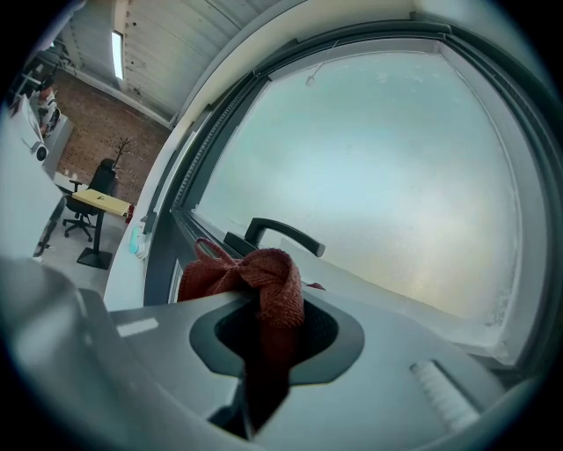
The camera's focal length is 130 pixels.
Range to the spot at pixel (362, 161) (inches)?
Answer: 7 inches
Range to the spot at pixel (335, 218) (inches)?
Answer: 7 inches
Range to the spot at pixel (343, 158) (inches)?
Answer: 7 inches
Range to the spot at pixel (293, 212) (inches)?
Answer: 8 inches
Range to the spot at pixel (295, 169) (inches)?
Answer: 9 inches
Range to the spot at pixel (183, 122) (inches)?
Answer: 75 inches
